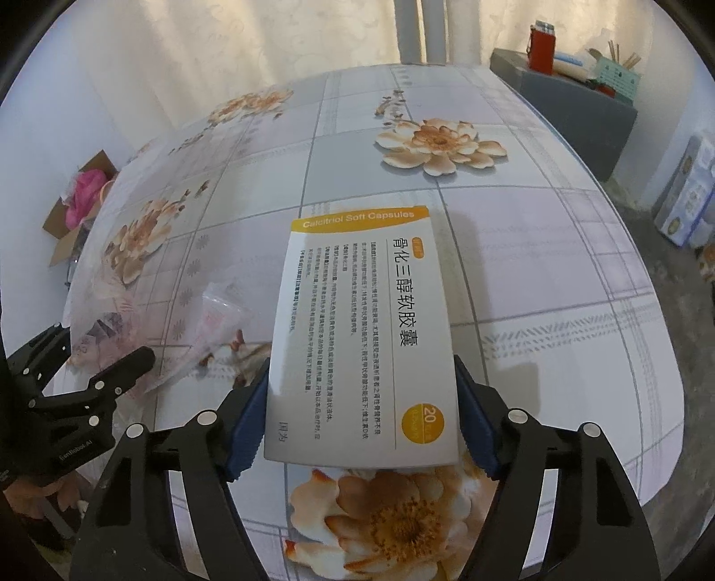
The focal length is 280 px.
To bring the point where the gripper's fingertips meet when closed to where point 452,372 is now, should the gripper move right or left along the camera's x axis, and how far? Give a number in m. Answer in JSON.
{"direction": "right", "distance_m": 0.033}

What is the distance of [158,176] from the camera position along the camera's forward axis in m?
0.305

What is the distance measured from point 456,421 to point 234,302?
155 mm

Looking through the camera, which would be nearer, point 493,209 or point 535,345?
point 535,345

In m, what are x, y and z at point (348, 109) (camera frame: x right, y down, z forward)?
(-0.020, -0.223, 0.270)

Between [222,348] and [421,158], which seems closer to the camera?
[222,348]

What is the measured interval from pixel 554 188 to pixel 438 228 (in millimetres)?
121

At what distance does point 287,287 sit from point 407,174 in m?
0.140

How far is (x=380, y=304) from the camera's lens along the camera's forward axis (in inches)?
4.77

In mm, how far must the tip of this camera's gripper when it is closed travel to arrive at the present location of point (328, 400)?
32

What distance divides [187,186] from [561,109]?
981 mm

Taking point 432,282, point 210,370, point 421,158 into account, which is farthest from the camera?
point 421,158

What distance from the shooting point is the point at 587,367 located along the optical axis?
12.0cm

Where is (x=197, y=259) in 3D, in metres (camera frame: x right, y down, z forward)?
(-0.142, -0.033, 0.201)

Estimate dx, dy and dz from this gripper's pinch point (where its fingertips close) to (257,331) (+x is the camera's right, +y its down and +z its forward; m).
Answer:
(-0.069, -0.016, 0.033)

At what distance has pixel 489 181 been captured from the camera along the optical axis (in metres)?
0.190

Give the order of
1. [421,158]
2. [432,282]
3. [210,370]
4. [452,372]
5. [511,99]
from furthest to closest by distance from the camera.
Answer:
[511,99] → [421,158] → [210,370] → [432,282] → [452,372]

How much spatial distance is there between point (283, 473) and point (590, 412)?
0.572 feet

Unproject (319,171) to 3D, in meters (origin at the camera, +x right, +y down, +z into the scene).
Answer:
(-0.041, -0.111, 0.222)

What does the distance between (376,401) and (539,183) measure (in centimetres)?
21.5

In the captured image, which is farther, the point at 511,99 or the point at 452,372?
the point at 511,99

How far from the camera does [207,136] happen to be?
323 millimetres

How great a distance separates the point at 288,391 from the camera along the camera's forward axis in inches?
4.07

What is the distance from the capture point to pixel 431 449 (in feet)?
0.286

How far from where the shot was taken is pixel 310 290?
127mm

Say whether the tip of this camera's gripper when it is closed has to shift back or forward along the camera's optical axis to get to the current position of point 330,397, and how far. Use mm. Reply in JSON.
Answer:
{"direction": "back", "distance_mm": 27}

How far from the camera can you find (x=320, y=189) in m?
0.211
